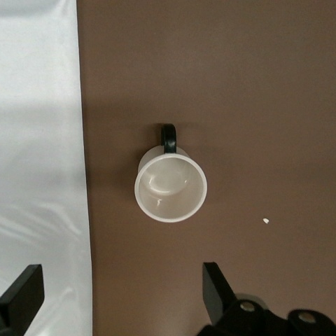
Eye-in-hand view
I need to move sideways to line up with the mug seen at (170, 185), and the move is 0.06 m right.
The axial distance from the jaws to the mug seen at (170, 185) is 0.28 m.
